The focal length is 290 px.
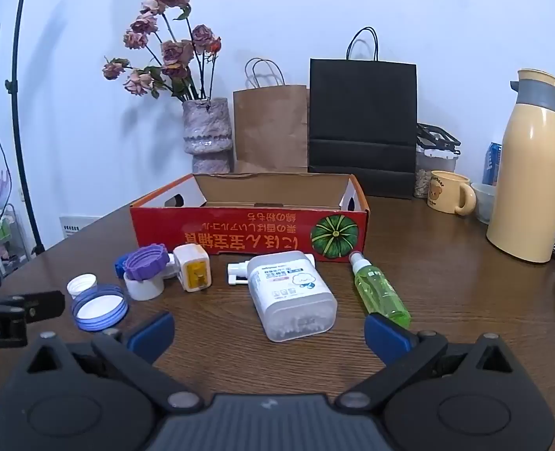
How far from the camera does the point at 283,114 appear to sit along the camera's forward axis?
729mm

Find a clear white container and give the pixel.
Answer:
(293,299)

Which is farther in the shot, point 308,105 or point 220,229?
point 308,105

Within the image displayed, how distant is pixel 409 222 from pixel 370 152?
0.22 m

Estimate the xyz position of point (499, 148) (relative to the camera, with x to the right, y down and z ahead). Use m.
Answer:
(0.610, -0.224, 0.615)

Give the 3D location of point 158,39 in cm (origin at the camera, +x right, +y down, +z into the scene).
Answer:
(-38.8, -62.7, 77.1)

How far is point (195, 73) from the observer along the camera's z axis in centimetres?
74.7

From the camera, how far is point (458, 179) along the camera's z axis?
1.949 ft

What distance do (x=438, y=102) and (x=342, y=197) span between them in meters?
0.44

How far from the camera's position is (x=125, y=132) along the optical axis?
929 millimetres

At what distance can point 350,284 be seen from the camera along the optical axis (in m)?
0.33

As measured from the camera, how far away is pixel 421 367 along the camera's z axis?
0.06m

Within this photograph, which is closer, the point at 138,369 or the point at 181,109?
the point at 138,369

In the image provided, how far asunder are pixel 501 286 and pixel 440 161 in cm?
41.3

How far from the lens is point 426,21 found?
58.6cm

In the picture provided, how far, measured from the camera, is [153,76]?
2.310ft

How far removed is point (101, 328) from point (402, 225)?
49.7 cm

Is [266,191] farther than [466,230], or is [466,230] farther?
[266,191]
